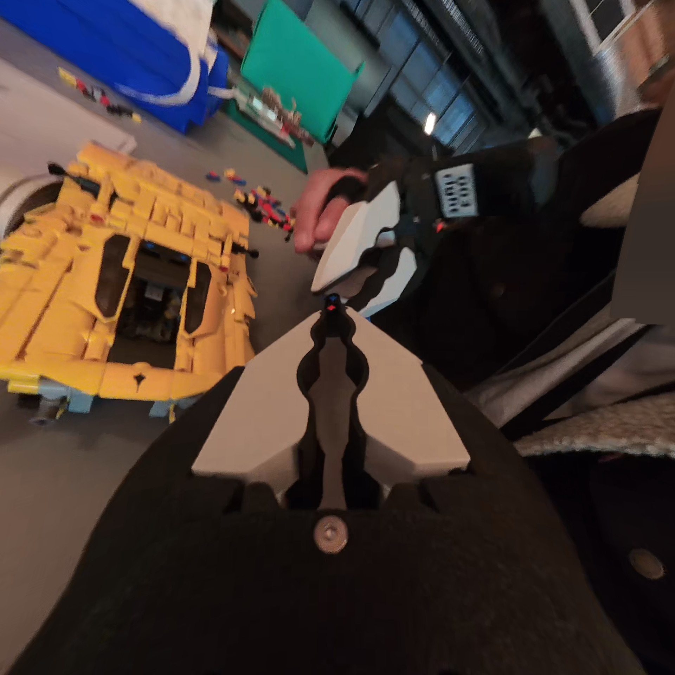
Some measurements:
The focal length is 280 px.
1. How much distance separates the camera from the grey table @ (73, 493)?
12.1cm
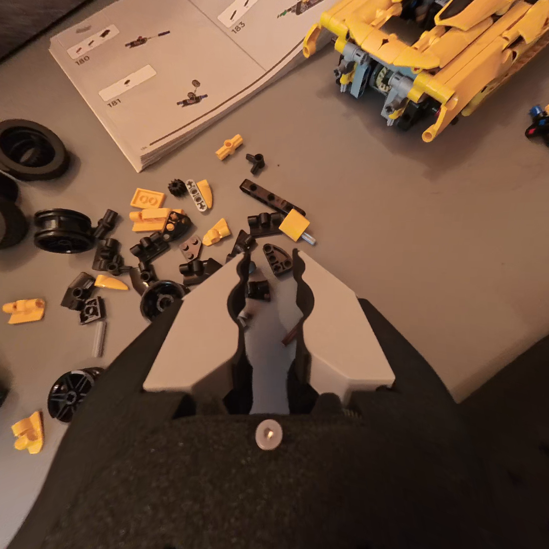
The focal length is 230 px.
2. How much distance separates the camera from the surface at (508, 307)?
14.6cm
